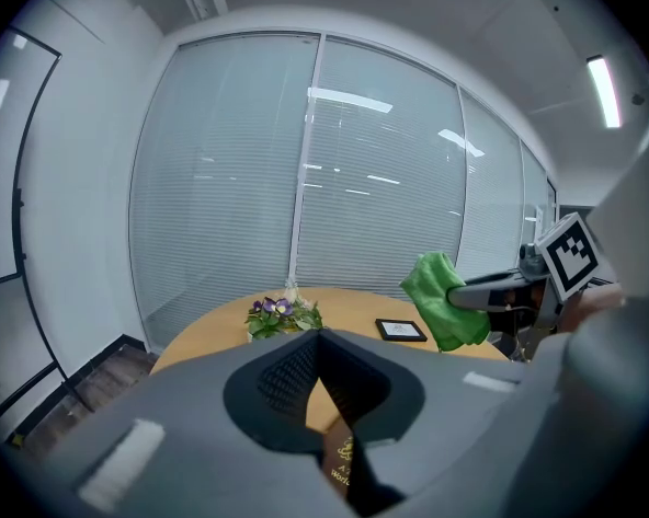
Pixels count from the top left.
Query: What's the length of the vector from the spot at (368, 331) to the spot at (252, 315) (m)? Number only.
Result: 0.371
Query: distance the spot at (447, 254) and the spot at (236, 268)
(in m) Number only.
Result: 1.302
Query: Would the spot at (368, 331) be farther from the viewpoint than the spot at (252, 315)? (yes/no)
Result: Yes.
Query: From the camera, how far is the spot at (236, 268) (m)? Number only.
Result: 0.794
Query: How far is the spot at (211, 334) away from the spot at (288, 177) (m)? Number only.
Result: 0.727
Query: Give the depth of the spot at (288, 177) relative to the camera. (in m) Number only.
Result: 0.752
